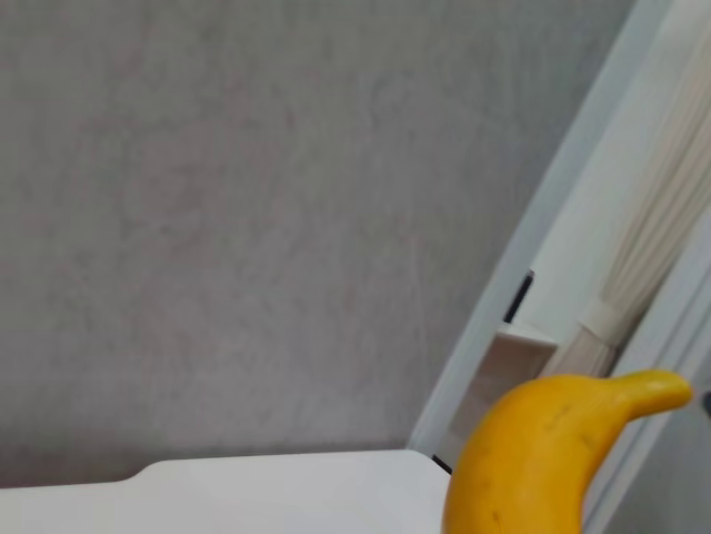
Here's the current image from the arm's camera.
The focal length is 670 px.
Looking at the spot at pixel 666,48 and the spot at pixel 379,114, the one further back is the spot at pixel 666,48.
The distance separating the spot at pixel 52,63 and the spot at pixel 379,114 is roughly 26.0 cm.
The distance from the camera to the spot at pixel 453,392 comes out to 82.7 cm.
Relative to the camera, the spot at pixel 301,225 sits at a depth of 56.3 cm.
